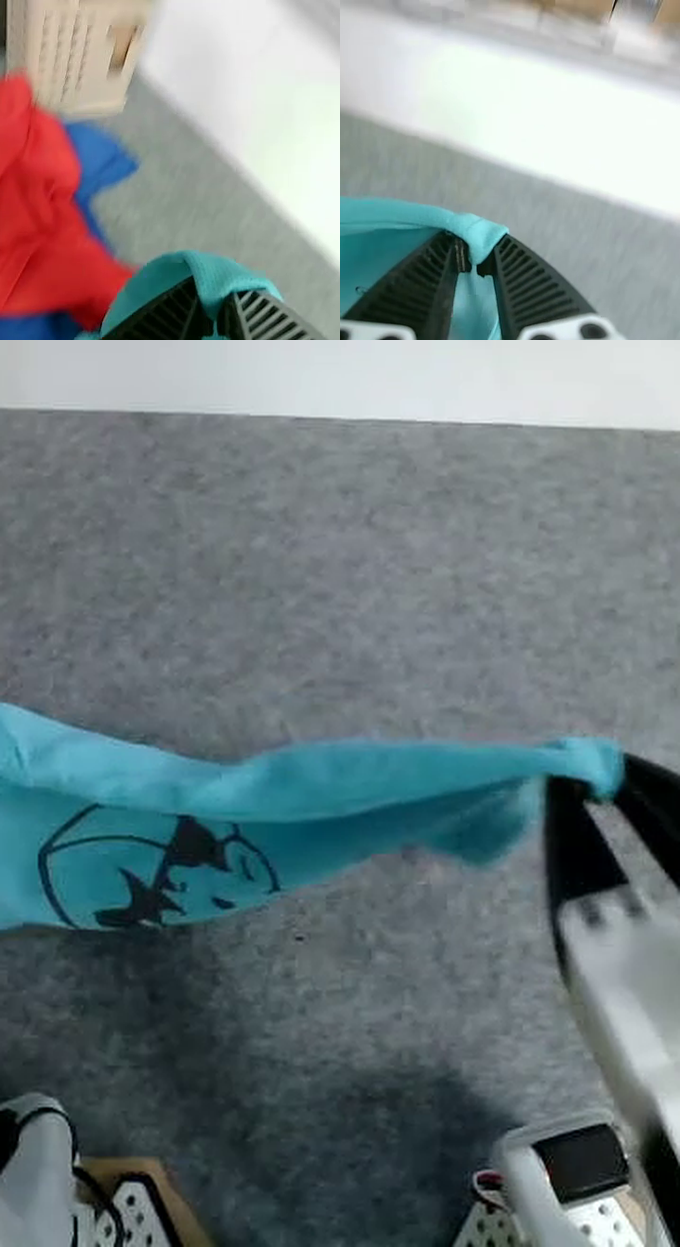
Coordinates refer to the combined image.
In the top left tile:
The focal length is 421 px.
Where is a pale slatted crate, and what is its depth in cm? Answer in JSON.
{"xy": [78, 51], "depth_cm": 44.6}
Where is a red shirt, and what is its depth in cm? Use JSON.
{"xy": [4, 209], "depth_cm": 36.7}
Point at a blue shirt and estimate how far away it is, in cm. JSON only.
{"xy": [101, 162], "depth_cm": 48.5}
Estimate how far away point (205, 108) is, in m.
0.589
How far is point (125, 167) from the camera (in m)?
0.505
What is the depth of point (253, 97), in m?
0.544
